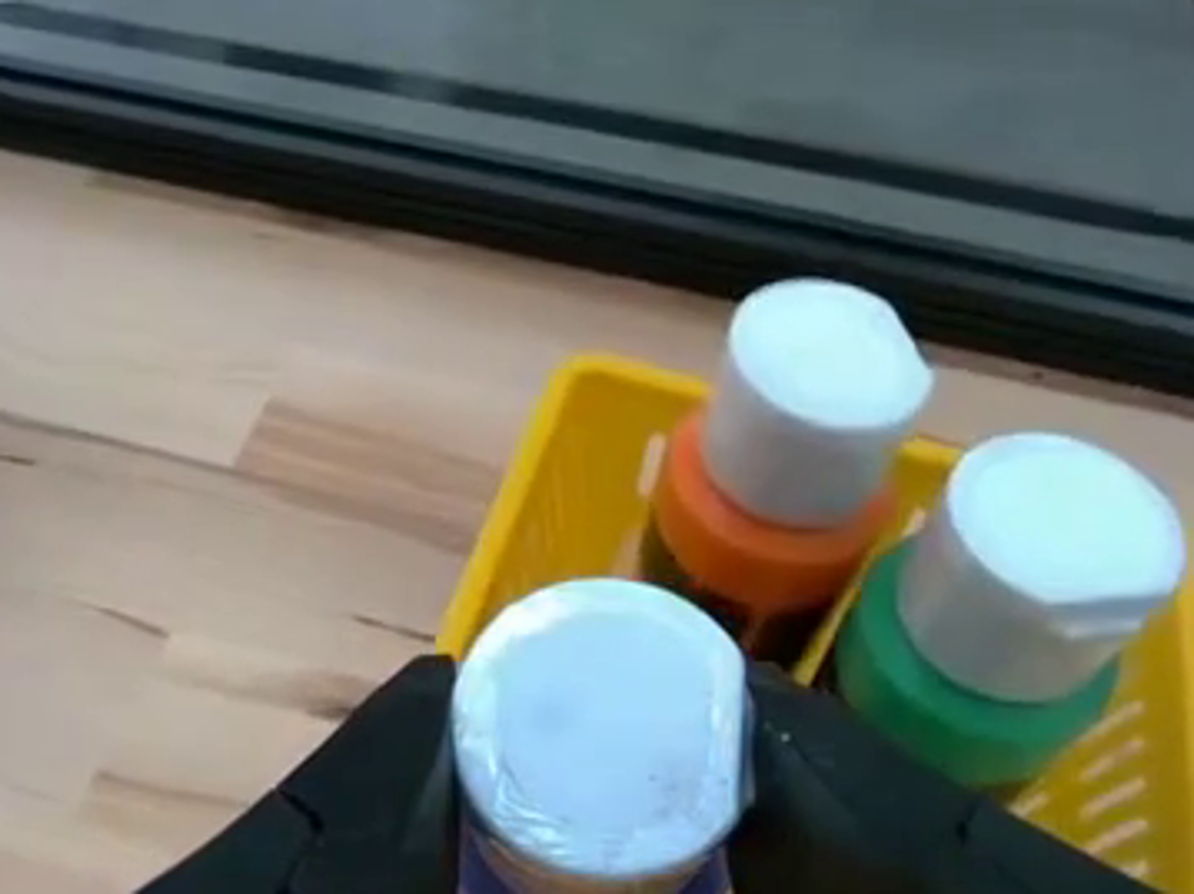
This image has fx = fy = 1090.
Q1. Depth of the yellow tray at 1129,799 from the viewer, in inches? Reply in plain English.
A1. In camera coordinates, the yellow tray at 1129,799 has a depth of 6.7 in.

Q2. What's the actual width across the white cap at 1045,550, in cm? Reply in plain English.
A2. The physical width of the white cap at 1045,550 comes out to 3.2 cm.

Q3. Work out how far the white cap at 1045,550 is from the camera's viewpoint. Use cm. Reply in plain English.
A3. The white cap at 1045,550 lies at roughly 12.1 cm from the camera.

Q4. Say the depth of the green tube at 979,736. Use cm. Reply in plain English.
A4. The range from the camera to the green tube at 979,736 is 13.3 cm.

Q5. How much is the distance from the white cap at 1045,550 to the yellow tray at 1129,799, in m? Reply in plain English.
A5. Straight-line distance, the white cap at 1045,550 to the yellow tray at 1129,799: 0.076 m.

